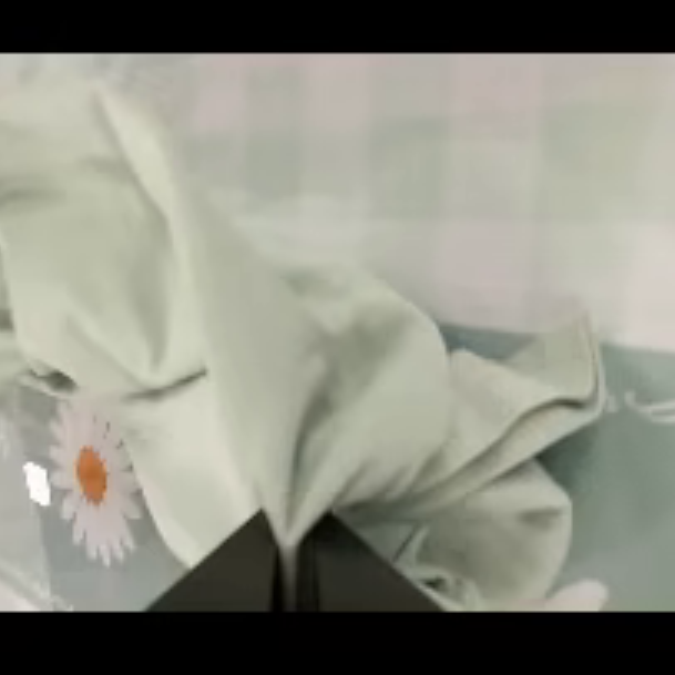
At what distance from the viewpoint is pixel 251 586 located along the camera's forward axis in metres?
0.138

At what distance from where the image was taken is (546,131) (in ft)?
0.892

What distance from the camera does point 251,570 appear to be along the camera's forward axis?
14.5 centimetres

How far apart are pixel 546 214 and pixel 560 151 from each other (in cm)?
2.1

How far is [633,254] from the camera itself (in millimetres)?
255

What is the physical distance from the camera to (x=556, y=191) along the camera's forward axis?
27.1 centimetres

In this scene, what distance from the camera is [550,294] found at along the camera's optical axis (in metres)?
0.271

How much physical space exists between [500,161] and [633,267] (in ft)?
0.204

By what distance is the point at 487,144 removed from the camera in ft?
0.942

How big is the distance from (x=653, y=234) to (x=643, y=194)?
0.013 meters

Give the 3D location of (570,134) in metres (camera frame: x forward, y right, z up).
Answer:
(0.267, 0.078, 0.068)

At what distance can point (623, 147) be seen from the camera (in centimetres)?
25.5

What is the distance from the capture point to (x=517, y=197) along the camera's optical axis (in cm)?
28.0

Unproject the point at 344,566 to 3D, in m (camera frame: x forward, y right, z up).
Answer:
(0.149, 0.001, -0.045)

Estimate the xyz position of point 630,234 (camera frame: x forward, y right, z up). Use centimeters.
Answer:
(25.5, 9.4, 3.3)
